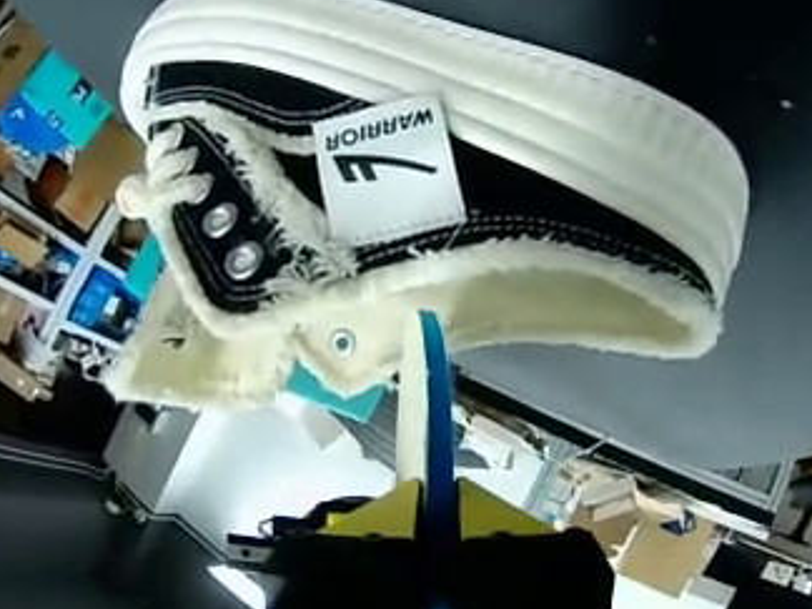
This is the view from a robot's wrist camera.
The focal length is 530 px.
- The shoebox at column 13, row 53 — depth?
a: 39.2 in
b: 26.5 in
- a
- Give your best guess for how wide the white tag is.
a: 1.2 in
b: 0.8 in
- a
